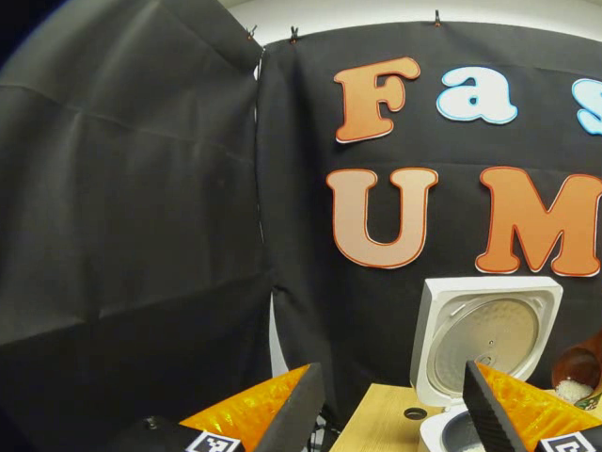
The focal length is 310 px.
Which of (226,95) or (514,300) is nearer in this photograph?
(514,300)

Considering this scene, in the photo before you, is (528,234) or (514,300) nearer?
(514,300)

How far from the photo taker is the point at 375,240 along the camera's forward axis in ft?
2.57

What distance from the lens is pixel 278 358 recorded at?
3.055 feet

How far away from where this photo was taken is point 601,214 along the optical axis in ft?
1.53

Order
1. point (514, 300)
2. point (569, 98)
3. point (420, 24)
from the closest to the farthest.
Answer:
point (514, 300), point (569, 98), point (420, 24)

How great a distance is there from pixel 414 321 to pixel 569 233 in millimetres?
494

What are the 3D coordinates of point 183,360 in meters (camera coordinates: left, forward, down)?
(0.275, 0.558, 0.309)

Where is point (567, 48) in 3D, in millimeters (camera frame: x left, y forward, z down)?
(-752, 499, -688)

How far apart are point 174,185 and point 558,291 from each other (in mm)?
753

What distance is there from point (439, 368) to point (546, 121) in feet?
2.44

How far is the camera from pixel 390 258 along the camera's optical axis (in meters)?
0.76

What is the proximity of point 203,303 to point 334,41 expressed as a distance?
1006 mm

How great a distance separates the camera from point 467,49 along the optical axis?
667 mm

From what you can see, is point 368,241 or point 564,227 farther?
point 368,241

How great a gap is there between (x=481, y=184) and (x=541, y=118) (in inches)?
11.43

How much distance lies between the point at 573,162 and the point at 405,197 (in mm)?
473

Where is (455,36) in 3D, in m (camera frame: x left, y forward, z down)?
(-0.421, 0.685, -0.708)

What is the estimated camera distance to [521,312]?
12.27 inches

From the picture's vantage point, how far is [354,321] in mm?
832

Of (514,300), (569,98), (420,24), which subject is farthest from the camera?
(420,24)

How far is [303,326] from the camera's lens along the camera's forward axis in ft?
3.04

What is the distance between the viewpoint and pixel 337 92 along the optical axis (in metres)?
0.85
